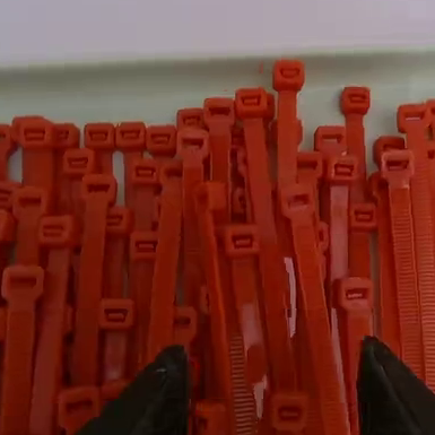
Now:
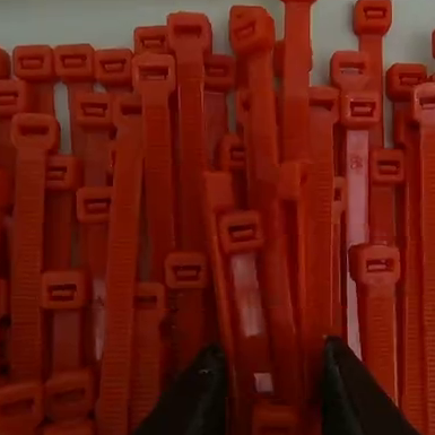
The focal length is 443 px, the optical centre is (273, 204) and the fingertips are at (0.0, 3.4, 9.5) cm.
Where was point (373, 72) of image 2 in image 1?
[354, 143]
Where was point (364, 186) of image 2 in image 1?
[344, 231]
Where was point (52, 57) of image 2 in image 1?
[114, 131]
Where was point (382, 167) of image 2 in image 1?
[358, 216]
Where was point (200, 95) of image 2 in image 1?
[227, 160]
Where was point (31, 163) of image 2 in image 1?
[95, 213]
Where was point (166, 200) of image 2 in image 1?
[199, 242]
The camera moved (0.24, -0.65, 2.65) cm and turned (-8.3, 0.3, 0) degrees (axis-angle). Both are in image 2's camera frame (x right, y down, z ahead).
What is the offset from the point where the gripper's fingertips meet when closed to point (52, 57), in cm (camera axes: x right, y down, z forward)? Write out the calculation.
In image 1: (114, 131)
Lens distortion: small
Without the rotation = (114, 131) rotated by (8.3, -0.3, 0) degrees = (106, 63)
Shift in x = 106 - 52 = 54 px
Pixels from centre = 106 - 273 = -167 px
Depth = (focal length · move right - pixels from centre · move ahead) / shift = (443 · 0.24 - (-167) · 2.65) / 54 = (106.32 - (-442.55)) / 54 = 548.87 / 54 = 10.2 cm
Right of the camera = (x - centre x) · depth / focal length = (52 - 273) · 10.2 / 443 = -5.1 cm
Down from the camera = (y - centre y) · depth / focal length = (57 - 204) · 10.2 / 443 = -3.4 cm
Offset = (right, down, depth) - fingertips = (-5.1, -3.4, 10.2) - (0.0, 3.4, 9.5) = (-5.1, -6.8, 0.7) cm
Between the fingers? no
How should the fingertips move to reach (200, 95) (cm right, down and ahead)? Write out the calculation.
In image 1: (227, 160)
Lens distortion: small
Without the rotation = (227, 160) rotated by (8.3, -0.3, 0) degrees = (223, 94)
Shift in x = 223 - 200 = 23 px
Pixels from centre = 223 - 273 = -50 px
Depth = (focal length · move right - pixels from centre · move ahead) / shift = (443 · 0.24 - (-50) · 2.65) / 23 = (106.32 - (-132.5)) / 23 = 238.82 / 23 = 10.4 cm
Right of the camera = (x - centre x) · depth / focal length = (200 - 273) · 10.4 / 443 = -1.7 cm
Down from the camera = (y - centre y) · depth / focal length = (95 - 204) · 10.4 / 443 = -2.6 cm
Offset = (right, down, depth) - fingertips = (-1.7, -2.6, 10.4) - (0.0, 3.4, 9.5) = (-1.7, -6.0, 0.9) cm
Between the fingers? no
